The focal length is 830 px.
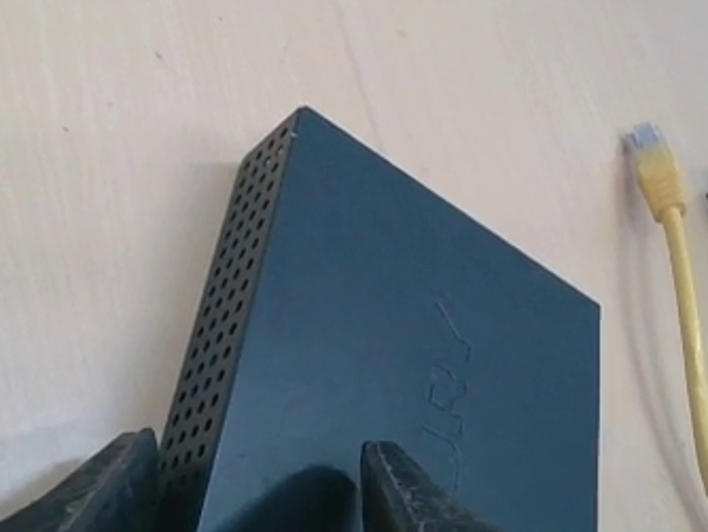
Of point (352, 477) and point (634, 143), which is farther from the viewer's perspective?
point (634, 143)

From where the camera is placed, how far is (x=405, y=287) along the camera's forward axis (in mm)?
173

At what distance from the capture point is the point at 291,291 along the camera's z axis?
0.152 m

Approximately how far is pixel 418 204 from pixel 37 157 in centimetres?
8.0

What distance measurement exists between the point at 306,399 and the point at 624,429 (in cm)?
14.3

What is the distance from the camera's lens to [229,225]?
177mm

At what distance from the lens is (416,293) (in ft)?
0.571

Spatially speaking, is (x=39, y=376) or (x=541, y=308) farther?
(x=541, y=308)

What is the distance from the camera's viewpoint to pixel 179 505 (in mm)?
130

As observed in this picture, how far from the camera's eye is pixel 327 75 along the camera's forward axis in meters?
0.226

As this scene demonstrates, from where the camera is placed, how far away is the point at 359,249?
0.168 metres

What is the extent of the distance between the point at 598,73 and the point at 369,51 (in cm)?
12.2

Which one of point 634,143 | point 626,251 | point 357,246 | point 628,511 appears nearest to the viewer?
point 357,246

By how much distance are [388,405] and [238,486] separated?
0.127 feet

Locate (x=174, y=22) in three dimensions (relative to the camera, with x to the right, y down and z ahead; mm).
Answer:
(-42, -56, 199)

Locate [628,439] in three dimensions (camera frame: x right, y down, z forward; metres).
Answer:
(0.082, 0.053, 0.251)

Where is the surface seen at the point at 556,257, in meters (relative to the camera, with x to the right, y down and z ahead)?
(0.062, -0.002, 0.263)

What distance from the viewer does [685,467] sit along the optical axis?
26.6cm

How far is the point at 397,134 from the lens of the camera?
0.235 meters

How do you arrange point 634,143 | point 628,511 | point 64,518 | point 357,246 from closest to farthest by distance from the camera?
point 64,518
point 357,246
point 628,511
point 634,143

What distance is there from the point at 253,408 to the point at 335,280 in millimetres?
34

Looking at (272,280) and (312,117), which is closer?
(272,280)

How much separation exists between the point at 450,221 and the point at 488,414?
0.145ft
